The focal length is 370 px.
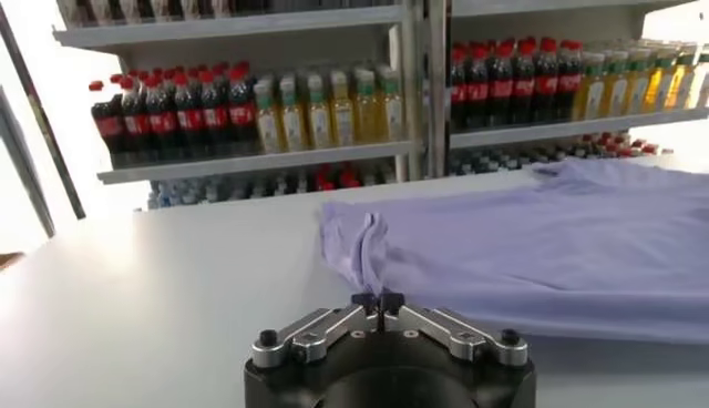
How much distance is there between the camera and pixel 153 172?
3.351 ft

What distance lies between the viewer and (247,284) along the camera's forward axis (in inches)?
14.00

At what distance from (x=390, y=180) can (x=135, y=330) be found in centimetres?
98.6

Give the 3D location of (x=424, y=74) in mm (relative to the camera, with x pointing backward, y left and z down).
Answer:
(-933, -180, -344)

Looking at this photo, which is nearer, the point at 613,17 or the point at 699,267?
the point at 699,267

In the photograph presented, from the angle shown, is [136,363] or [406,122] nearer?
[136,363]

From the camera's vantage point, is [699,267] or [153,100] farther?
[153,100]

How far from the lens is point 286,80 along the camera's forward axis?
1046 mm

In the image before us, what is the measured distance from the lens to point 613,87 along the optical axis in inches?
43.03

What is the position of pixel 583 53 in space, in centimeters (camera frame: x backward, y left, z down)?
(-111.5, -70.5, -48.0)

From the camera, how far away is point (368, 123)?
3.506ft

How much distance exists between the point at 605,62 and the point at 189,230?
123.2cm

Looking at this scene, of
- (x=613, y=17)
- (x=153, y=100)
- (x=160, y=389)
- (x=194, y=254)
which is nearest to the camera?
(x=160, y=389)

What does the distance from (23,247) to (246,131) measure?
158.8 centimetres

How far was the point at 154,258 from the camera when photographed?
41.2cm

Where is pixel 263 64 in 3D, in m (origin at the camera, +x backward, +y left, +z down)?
(-1.277, 0.320, -0.507)

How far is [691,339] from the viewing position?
0.819ft

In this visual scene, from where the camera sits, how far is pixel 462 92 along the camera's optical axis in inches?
41.58

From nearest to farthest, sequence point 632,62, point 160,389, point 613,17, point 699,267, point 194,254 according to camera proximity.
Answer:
point 160,389 → point 699,267 → point 194,254 → point 632,62 → point 613,17

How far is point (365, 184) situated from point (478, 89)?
0.45 meters

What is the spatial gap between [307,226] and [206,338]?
0.19 metres

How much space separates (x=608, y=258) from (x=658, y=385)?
0.459 ft

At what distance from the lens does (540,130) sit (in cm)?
109.8
